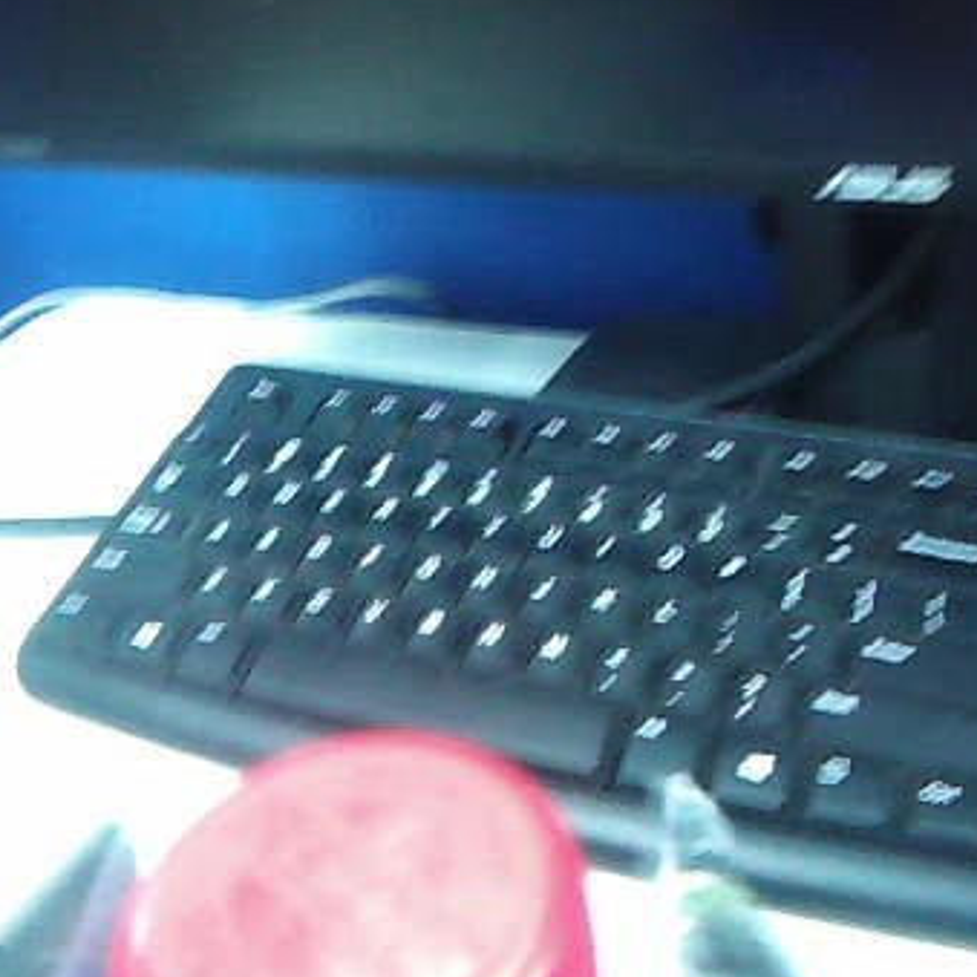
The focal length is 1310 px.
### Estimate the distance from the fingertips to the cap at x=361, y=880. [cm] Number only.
1.4

